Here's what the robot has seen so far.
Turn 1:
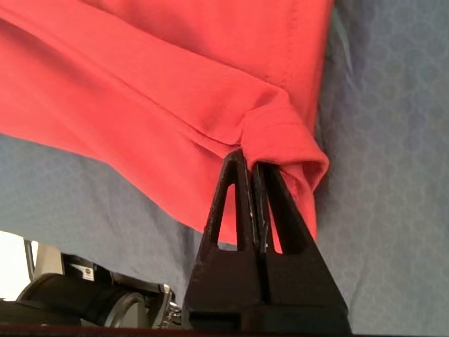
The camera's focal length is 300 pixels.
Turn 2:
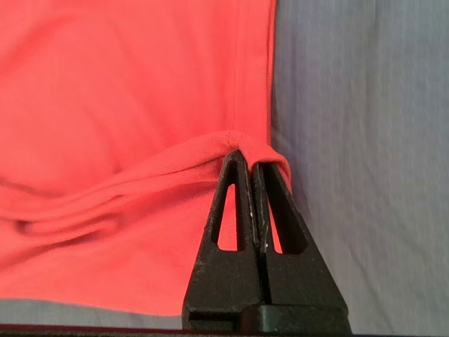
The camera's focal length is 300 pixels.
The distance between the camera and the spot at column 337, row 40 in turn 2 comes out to 193mm.
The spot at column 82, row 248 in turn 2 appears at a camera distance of 194mm.
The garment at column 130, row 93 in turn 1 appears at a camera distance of 131mm.
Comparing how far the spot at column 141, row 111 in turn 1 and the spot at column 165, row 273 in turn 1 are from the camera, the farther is the spot at column 165, row 273 in turn 1.
